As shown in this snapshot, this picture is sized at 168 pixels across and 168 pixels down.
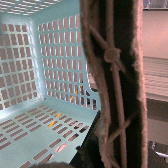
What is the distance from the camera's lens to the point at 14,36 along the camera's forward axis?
0.960ft

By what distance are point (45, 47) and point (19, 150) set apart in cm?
21.4

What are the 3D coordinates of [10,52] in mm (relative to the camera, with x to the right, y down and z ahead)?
(-148, -63, 291)

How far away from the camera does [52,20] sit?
0.28 m

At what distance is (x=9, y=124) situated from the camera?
0.29m

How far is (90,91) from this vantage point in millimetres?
282

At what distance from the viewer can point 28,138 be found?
255 millimetres

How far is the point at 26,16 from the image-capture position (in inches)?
11.64

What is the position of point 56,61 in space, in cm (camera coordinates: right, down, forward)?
(-6.0, -5.0, 31.5)

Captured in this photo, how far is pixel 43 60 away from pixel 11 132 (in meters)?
0.17

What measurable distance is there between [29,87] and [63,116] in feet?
0.36

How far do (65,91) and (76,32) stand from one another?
0.13 metres

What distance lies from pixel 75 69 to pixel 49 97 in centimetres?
11.4

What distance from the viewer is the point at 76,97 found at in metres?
0.32

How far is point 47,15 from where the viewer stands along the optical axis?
28.0 centimetres

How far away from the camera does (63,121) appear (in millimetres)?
294

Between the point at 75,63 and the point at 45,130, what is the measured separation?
148 mm

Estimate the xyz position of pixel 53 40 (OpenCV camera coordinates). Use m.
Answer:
(-0.063, -0.092, 0.297)

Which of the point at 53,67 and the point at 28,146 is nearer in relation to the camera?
the point at 28,146
